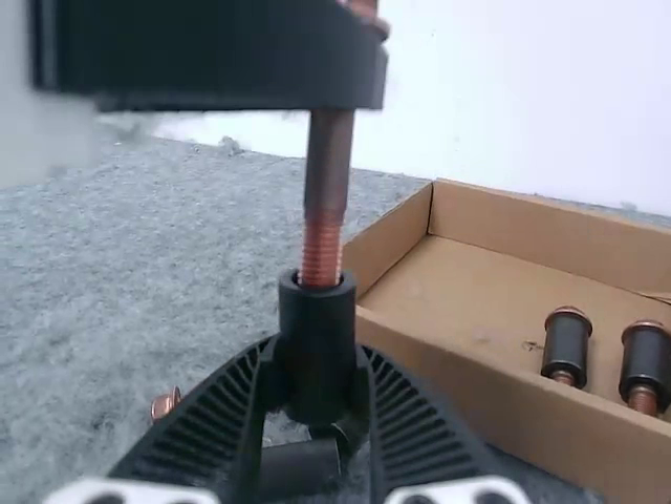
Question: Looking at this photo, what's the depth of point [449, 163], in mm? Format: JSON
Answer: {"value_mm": 427}

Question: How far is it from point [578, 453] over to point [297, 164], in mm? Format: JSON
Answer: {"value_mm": 385}

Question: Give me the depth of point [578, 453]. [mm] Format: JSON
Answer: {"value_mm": 157}

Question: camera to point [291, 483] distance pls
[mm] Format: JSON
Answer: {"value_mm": 155}

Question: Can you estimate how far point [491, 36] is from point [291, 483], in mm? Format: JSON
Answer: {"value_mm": 349}

